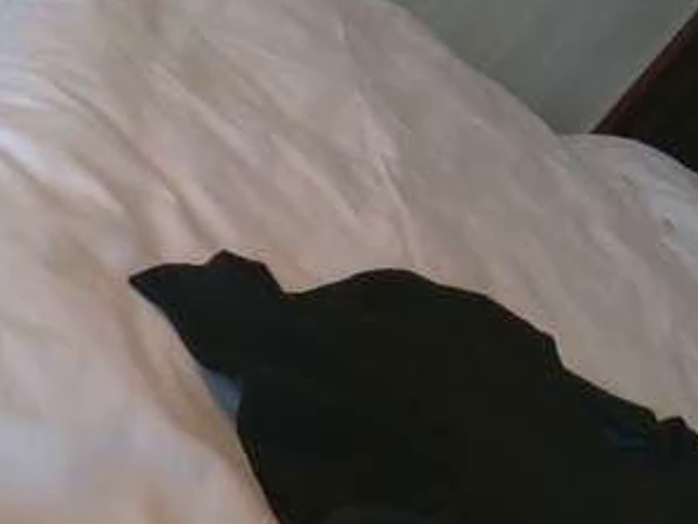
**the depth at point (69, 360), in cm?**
~36.2 cm

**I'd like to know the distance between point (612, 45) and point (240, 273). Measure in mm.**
~3670 mm

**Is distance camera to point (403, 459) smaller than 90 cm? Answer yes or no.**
yes

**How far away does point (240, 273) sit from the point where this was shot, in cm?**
~45.9 cm

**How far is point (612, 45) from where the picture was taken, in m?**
~3.861 m

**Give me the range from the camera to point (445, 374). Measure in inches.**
~21.4 in

